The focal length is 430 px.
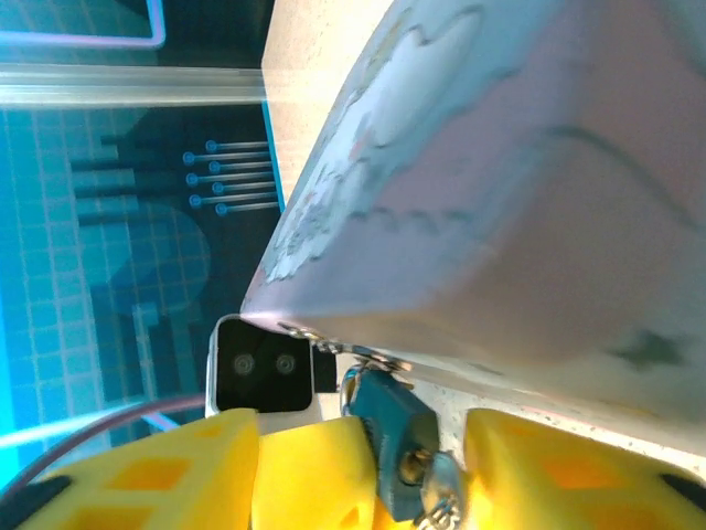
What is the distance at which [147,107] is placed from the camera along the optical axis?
698 mm

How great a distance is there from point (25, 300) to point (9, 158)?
0.694 feet

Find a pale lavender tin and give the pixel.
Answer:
(496, 221)

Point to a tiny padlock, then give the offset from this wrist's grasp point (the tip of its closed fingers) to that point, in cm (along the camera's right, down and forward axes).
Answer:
[392, 437], offset (0.6, 0.0, -0.3)

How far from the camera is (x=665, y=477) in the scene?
6.2cm

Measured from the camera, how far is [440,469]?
0.084m

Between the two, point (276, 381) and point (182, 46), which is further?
point (182, 46)

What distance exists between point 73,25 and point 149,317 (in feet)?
1.348

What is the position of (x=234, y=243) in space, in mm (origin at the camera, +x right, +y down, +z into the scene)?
(-199, -43, 716)

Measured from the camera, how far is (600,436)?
0.581ft

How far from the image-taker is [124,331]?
642 mm

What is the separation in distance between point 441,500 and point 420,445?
1.1 cm

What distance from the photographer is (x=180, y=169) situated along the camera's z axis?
27.69 inches

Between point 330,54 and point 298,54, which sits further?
point 298,54

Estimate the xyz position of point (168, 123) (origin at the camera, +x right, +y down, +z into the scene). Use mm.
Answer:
(-307, -241, 706)

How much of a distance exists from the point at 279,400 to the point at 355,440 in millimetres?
91

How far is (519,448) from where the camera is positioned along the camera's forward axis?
0.233 ft

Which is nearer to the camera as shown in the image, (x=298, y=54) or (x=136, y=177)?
(x=298, y=54)

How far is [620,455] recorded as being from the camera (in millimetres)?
69

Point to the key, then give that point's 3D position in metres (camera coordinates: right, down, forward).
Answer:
(444, 495), at (0.017, 0.043, 0.082)
